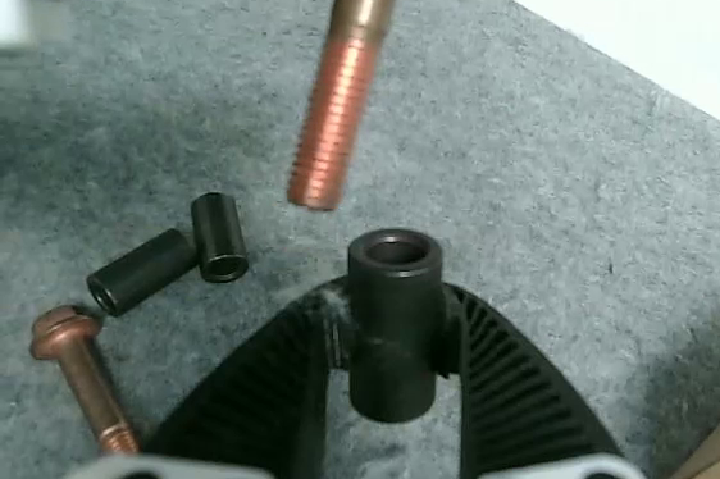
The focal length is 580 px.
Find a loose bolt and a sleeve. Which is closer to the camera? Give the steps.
Loose bolt: pixel (81, 379), depth ~ 17.9 cm
Sleeve: pixel (395, 329), depth ~ 11.1 cm
Comparison: 11.1 < 17.9
Closer to the camera: sleeve
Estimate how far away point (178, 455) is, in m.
0.07
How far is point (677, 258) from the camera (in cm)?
30.8
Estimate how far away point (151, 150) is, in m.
0.26
